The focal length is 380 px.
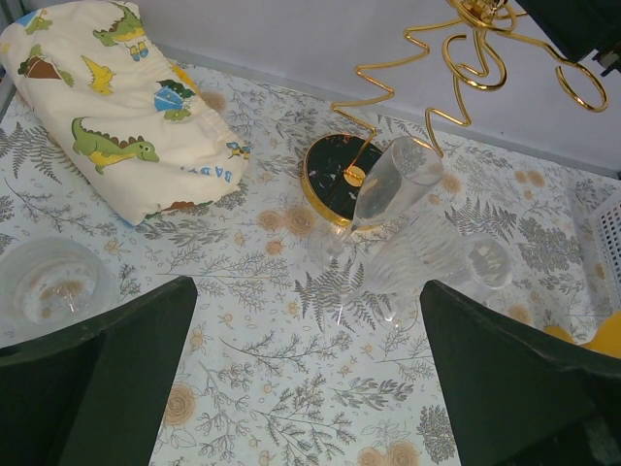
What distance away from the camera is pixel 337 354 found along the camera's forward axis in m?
0.455

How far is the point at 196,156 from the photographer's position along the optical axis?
451 mm

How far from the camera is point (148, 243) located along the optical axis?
17.18 inches

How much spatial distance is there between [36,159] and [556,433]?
53.1cm

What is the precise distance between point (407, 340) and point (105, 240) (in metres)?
0.387

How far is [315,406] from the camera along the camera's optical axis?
42.2 centimetres

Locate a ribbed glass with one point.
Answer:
(427,254)

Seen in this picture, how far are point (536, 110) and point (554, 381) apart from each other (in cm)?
77.5

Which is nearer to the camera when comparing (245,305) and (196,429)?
(196,429)

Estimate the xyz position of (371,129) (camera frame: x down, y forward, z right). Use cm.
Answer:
(-17.8, 62.0, 9.6)

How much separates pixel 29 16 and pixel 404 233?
521 millimetres

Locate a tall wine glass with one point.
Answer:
(390, 183)

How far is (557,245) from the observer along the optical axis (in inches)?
26.16

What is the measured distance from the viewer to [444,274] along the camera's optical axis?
0.319 metres

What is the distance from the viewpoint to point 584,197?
0.752 m

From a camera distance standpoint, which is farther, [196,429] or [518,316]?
[518,316]

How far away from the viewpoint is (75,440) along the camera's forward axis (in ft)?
0.250

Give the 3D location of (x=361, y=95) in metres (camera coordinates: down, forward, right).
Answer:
(-0.254, 0.671, 0.087)
